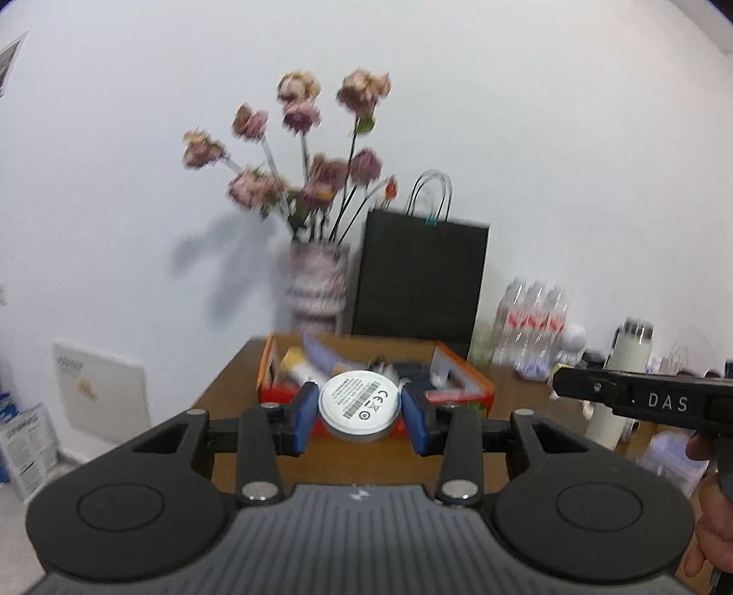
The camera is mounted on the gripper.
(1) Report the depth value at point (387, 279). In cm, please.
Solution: approximately 68.5 cm
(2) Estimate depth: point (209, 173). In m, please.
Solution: approximately 0.733 m
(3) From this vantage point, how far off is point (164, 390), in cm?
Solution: approximately 83.4 cm
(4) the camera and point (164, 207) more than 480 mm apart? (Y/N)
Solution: Y
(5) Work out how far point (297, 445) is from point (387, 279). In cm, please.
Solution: approximately 59.9 cm
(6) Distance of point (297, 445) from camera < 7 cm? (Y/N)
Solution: N
